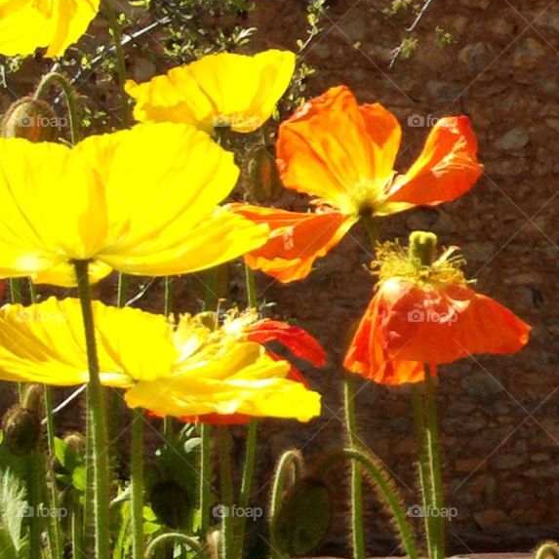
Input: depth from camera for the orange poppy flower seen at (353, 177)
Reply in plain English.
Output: Approximately 74.9 cm.
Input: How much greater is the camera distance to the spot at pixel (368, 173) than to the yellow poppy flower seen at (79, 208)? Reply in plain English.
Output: It's 22.0 cm farther away.
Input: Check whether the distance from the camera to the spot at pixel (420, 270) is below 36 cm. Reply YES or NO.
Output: NO
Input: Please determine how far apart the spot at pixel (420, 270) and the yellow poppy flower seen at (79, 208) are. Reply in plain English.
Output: I get 19.4 cm.
